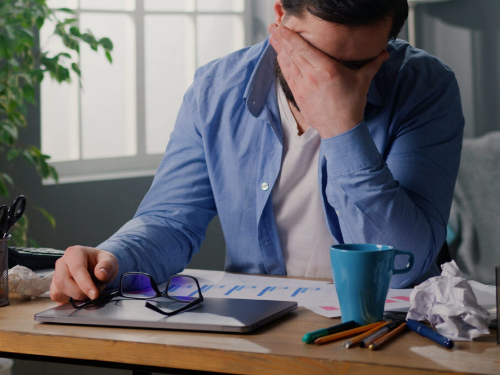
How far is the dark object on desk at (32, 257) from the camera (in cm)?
262.6
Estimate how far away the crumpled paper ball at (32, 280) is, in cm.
243.1
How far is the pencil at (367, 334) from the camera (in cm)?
212.0
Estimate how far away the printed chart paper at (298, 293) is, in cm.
244.7
